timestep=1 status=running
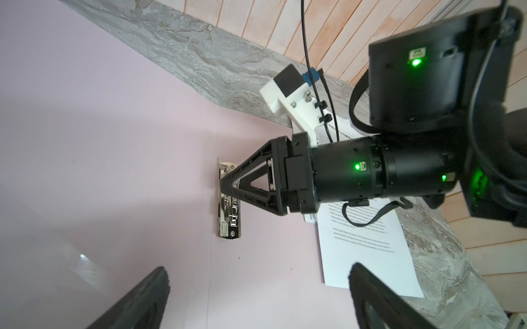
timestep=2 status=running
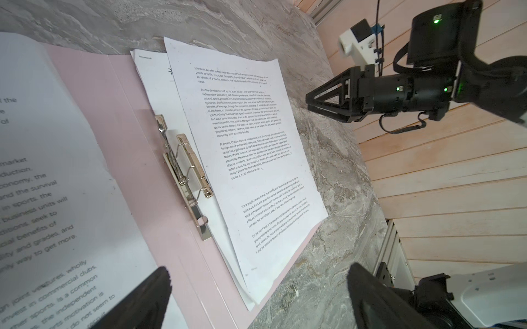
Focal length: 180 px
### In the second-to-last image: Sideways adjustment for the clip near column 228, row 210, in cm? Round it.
left by 3 cm

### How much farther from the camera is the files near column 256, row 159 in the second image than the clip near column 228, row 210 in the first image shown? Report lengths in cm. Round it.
6 cm

